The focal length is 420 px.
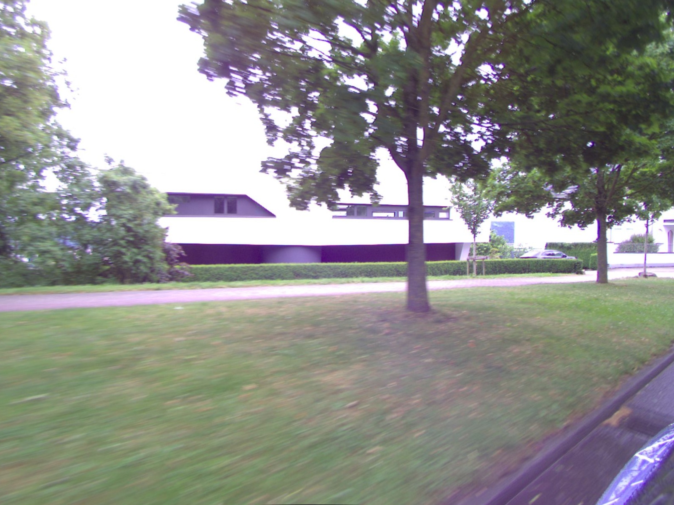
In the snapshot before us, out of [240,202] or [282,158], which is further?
[240,202]

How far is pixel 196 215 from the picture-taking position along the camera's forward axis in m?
27.0

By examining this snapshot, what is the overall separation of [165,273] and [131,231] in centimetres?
285

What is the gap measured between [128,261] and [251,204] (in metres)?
14.8

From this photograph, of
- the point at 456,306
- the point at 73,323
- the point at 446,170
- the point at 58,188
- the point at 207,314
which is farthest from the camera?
the point at 58,188

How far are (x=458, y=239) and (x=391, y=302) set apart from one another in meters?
26.2

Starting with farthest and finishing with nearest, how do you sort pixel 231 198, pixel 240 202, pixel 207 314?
pixel 231 198, pixel 240 202, pixel 207 314

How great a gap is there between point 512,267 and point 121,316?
24778mm

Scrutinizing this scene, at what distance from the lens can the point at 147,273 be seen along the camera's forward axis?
16.1 metres

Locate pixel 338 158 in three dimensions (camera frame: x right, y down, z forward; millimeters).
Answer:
(23, -1345, 6182)

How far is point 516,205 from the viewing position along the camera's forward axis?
624 inches

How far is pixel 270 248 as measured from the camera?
97.6 feet

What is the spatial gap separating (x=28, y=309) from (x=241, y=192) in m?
20.9

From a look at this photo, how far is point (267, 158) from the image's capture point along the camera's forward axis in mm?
6463

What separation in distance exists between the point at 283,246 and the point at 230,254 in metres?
5.51

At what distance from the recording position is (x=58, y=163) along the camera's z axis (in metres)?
15.1

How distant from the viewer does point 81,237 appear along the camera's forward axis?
1417cm

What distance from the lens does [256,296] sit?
1043 centimetres

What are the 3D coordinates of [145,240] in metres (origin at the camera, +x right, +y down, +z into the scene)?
(-7.30, -0.44, 15.54)

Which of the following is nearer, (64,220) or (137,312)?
(137,312)

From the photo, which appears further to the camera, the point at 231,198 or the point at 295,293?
the point at 231,198

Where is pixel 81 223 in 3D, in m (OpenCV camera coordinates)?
(-9.97, -1.10, 15.73)

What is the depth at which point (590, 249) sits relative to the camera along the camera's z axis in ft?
106
